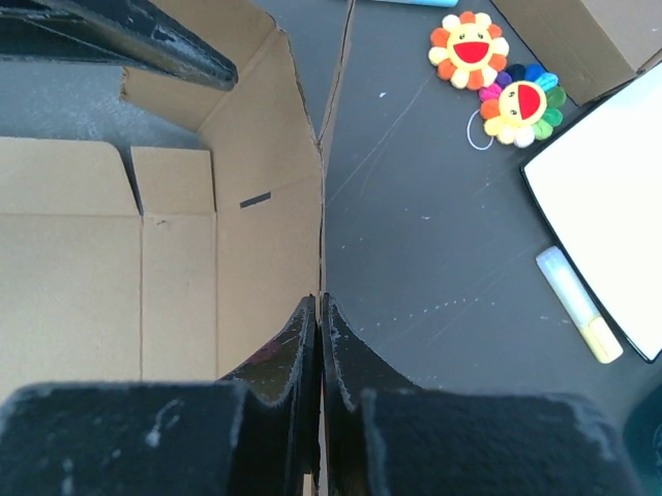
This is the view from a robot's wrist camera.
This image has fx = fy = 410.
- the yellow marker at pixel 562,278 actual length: 116 mm.
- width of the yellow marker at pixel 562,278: 22 mm.
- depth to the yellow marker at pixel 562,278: 360 mm.
